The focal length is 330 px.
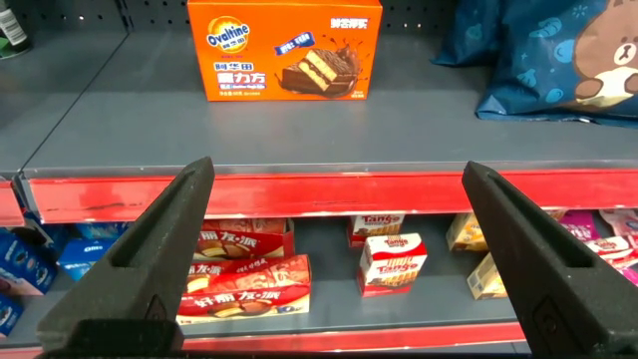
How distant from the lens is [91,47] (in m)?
0.411

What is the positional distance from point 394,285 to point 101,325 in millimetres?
593

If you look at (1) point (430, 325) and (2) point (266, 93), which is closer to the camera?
(2) point (266, 93)

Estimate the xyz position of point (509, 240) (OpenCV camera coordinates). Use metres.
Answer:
(0.055, 0.018, 0.095)

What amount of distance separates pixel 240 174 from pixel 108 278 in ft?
0.678

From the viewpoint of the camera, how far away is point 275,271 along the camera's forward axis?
0.519m

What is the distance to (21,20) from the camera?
16.89 inches

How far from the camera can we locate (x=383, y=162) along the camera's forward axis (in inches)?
11.41

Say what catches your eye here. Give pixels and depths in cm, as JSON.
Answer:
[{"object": "orange chocolate box", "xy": [284, 50], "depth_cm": 30.2}]

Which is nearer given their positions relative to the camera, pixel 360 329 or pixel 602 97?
pixel 602 97

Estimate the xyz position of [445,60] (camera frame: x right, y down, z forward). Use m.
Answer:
(0.161, -0.150, 0.418)

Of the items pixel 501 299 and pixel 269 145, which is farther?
pixel 501 299

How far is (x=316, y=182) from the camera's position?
28.2 cm

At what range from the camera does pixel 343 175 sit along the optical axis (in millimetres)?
283

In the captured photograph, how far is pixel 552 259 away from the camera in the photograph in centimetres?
7.9

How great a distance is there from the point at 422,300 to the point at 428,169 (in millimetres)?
414

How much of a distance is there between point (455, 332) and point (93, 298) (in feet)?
2.156

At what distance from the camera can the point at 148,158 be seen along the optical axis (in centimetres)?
27.5
